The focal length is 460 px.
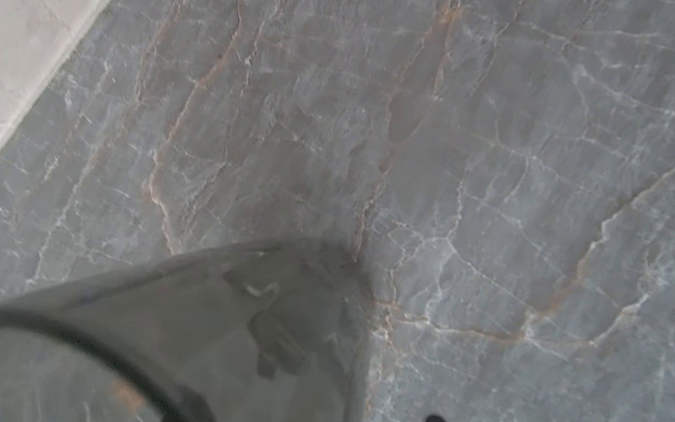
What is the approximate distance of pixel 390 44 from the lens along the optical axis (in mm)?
206

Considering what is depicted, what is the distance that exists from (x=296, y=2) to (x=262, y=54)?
29 millimetres

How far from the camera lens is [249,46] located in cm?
22.8

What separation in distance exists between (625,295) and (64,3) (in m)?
0.320

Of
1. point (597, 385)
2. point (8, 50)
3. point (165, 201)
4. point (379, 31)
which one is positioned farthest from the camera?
point (8, 50)

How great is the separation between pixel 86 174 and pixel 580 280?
246 millimetres

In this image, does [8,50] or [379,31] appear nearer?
[379,31]

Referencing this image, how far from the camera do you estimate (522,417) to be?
0.180 m

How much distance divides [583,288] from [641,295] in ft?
0.057

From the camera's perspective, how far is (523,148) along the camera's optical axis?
0.187 metres

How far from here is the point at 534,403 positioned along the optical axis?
7.07 inches

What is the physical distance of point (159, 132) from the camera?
9.45 inches

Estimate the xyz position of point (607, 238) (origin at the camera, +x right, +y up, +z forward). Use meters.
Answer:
(0.097, -0.008, 0.177)

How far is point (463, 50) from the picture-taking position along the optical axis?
0.644 ft

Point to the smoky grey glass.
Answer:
(280,308)

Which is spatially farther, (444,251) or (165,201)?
(165,201)

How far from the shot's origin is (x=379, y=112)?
205 millimetres

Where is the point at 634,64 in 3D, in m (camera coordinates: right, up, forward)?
(0.110, 0.052, 0.178)
